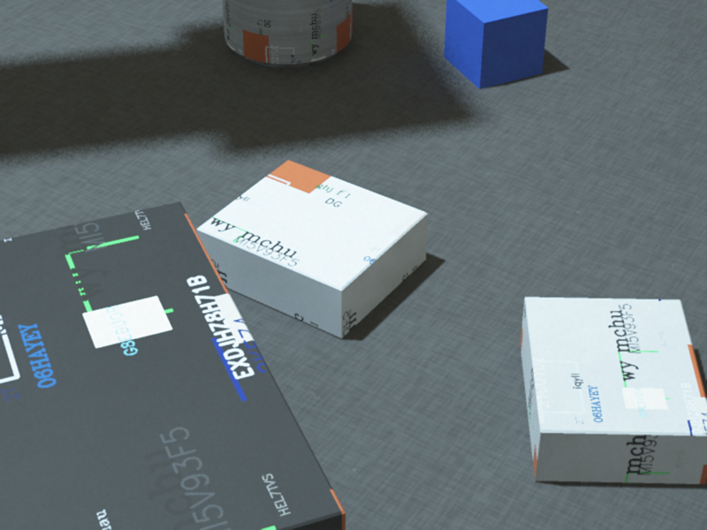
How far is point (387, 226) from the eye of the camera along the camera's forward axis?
65.7 cm

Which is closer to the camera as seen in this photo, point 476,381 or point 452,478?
point 452,478

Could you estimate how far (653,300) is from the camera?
2.015 feet

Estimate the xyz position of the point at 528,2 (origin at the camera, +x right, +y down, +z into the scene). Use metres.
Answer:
(0.102, -0.154, 0.814)

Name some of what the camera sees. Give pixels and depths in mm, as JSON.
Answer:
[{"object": "box", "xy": [315, 246], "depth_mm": 644}]

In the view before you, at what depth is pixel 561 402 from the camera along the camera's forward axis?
0.561 metres

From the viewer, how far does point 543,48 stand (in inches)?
32.44

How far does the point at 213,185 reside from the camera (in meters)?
0.737

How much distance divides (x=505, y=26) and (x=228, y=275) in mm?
249

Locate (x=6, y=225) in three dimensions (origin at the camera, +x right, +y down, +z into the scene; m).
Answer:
(-0.177, -0.020, 0.707)

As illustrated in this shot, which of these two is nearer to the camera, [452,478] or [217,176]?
[452,478]

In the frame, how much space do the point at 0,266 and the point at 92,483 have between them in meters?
0.136

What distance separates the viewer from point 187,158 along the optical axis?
75.8cm

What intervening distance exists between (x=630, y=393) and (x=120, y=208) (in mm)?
292

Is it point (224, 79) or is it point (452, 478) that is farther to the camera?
point (224, 79)

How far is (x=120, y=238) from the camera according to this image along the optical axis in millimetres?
593

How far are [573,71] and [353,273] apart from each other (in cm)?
27.5

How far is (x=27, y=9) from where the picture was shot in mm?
900
